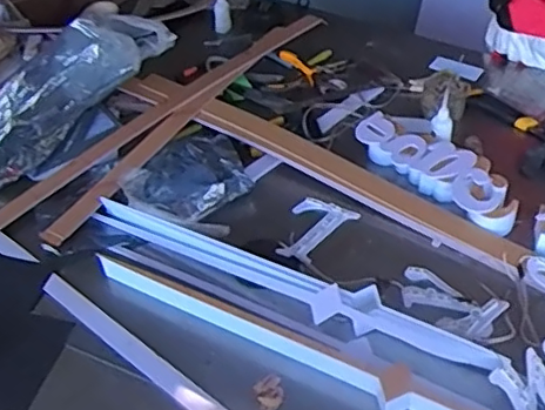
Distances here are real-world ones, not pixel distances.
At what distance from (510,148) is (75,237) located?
731mm

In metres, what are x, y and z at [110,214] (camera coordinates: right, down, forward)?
(-0.259, 0.015, 1.087)

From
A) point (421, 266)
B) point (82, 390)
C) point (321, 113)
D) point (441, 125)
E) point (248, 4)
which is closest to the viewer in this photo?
point (82, 390)

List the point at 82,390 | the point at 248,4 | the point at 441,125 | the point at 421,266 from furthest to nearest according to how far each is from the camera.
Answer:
the point at 248,4 > the point at 441,125 > the point at 421,266 > the point at 82,390

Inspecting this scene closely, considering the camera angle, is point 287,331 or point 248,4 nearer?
point 287,331

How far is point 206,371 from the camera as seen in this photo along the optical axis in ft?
2.89

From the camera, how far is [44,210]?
1.13m

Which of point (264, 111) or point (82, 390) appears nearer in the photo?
point (82, 390)

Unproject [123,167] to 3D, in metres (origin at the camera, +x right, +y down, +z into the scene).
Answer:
(-0.256, -0.065, 1.168)

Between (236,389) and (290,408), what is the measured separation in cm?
7.2

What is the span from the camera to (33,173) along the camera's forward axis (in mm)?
1225

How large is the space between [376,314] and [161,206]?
0.39m

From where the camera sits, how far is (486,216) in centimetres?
98.0

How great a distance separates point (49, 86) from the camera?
1.12m

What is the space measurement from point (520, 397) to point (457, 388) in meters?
0.08

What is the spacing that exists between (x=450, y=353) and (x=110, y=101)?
828 millimetres

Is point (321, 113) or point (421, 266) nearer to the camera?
point (421, 266)

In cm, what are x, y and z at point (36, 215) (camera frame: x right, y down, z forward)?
(-39.1, 1.8, 112.2)

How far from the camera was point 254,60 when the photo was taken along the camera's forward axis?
4.402 ft

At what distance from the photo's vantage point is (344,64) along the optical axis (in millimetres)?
1367

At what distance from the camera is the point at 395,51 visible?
1497 mm

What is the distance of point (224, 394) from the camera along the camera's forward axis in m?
0.84

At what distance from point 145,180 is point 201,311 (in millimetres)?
273
